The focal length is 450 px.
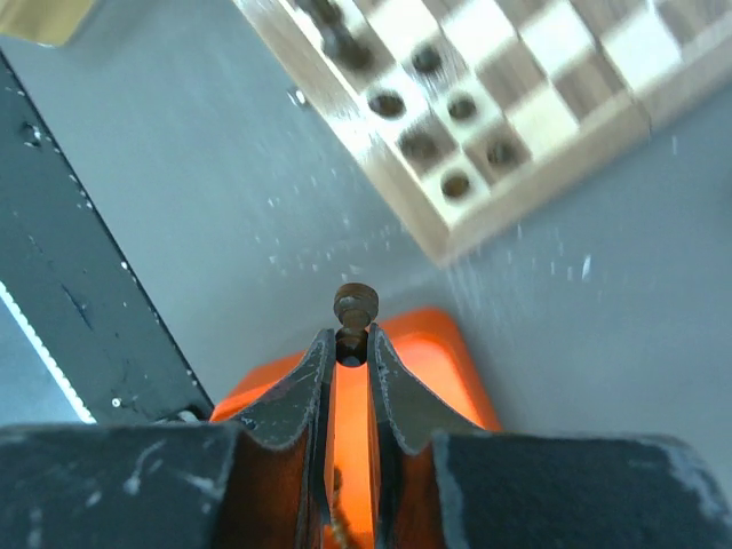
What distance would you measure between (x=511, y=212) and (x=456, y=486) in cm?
25.7

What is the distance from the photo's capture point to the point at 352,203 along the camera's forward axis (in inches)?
12.29

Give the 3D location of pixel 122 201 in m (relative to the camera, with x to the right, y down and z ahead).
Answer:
(-0.188, -0.059, 0.344)

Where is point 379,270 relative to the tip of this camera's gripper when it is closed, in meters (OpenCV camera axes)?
(0.013, -0.026, 0.173)

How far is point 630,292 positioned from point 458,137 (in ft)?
0.506

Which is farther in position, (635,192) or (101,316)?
(101,316)

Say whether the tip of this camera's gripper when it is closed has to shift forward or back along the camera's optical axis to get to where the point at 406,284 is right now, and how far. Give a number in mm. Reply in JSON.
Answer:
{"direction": "forward", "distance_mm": 172}

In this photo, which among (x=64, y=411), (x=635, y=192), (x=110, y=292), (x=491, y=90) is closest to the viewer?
(x=491, y=90)

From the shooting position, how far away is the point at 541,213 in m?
0.290

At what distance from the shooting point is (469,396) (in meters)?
0.271

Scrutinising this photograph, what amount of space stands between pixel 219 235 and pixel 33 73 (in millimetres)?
181

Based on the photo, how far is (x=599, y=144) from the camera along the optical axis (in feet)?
0.823

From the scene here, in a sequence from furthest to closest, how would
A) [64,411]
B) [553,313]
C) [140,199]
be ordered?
[64,411] → [140,199] → [553,313]

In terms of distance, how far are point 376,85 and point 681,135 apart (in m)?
0.183

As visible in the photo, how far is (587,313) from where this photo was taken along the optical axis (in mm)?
303

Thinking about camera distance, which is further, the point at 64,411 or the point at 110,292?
the point at 64,411

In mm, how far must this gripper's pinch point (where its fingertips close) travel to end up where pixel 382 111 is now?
170

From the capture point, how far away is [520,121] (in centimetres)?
25.5

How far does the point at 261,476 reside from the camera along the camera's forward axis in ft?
0.126

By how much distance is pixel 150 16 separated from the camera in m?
0.303

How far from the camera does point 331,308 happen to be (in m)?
0.337

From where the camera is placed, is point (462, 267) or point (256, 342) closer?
point (462, 267)

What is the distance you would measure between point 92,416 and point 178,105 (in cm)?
28.7

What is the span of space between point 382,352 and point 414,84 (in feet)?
0.643

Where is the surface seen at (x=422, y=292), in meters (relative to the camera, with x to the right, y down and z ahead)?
(0.040, 0.010, 0.320)

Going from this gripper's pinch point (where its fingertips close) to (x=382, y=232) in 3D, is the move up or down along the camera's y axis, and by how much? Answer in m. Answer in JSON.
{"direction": "up", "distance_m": 0.052}

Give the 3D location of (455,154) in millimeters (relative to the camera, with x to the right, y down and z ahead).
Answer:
(54, -73, 267)
